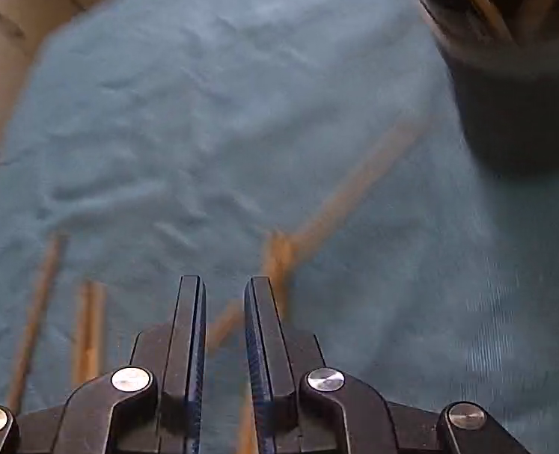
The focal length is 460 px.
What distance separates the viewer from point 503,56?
0.14m

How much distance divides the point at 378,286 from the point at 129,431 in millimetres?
167

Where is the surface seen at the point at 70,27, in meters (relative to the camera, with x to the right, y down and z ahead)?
(-0.293, -0.281, 0.558)

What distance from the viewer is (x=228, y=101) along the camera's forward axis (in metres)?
0.33

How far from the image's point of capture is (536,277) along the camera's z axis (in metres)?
0.19

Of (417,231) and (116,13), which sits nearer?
(417,231)

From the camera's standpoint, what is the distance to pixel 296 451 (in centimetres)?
7.0

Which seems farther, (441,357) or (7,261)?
(7,261)

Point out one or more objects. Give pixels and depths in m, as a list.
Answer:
- loose chopsticks [332,207]: 0.251 m
- cup [523,61]: 0.135 m

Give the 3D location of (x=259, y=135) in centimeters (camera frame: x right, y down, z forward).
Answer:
(-1.3, -6.0, 29.8)

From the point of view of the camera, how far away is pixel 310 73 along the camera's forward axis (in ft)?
0.99

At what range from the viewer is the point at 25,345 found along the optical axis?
31.1 cm

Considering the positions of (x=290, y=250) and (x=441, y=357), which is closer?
(x=441, y=357)

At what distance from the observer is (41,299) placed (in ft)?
1.07

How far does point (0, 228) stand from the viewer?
405 millimetres

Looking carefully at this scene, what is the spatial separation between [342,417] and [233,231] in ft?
0.68

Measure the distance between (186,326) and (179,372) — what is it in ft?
0.05

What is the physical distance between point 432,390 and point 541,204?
10.0 centimetres
